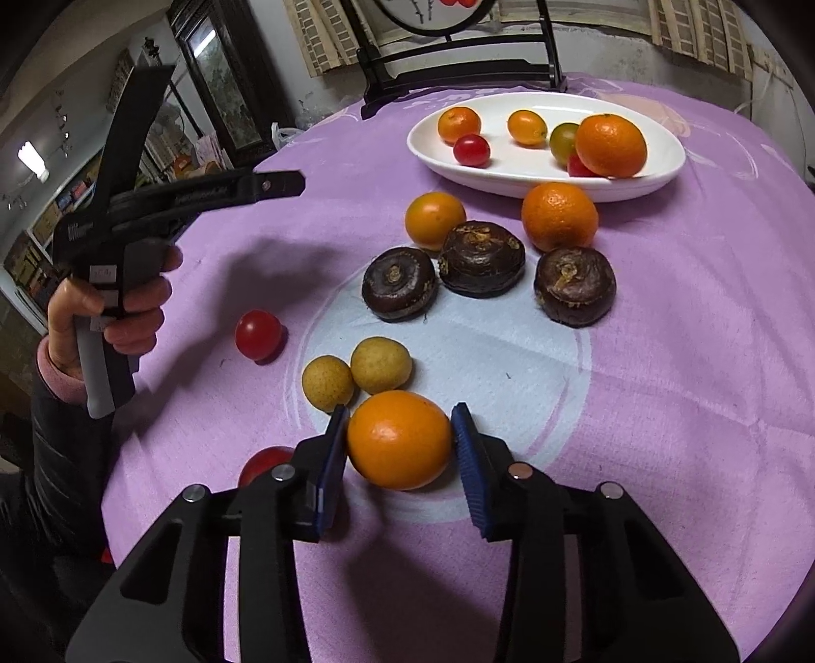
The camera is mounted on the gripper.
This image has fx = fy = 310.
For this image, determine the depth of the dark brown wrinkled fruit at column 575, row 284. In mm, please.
124 millimetres.

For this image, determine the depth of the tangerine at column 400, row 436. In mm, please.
97 millimetres.

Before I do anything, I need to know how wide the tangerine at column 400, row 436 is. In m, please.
0.036 metres.

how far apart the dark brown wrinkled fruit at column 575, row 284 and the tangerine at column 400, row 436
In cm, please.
9.9 centimetres.

